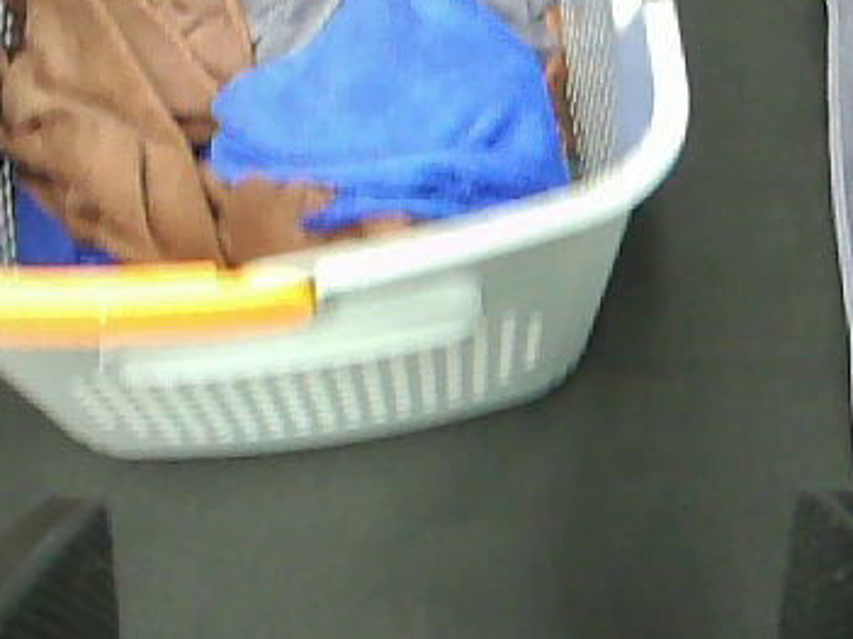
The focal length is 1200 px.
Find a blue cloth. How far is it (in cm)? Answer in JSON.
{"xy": [414, 108], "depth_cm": 50.5}
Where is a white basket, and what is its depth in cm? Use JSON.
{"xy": [445, 321], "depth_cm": 39.2}
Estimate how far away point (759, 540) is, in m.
0.490
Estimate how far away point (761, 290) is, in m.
0.541
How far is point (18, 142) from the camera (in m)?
0.495
